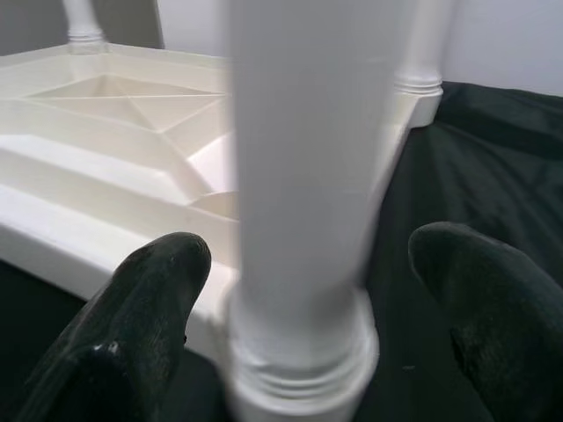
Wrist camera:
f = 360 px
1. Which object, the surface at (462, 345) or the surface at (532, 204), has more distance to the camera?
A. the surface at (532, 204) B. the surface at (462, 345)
A
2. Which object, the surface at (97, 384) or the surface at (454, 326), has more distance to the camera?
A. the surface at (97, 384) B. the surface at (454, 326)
B
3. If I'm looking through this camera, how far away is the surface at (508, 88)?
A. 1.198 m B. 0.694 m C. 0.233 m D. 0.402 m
D
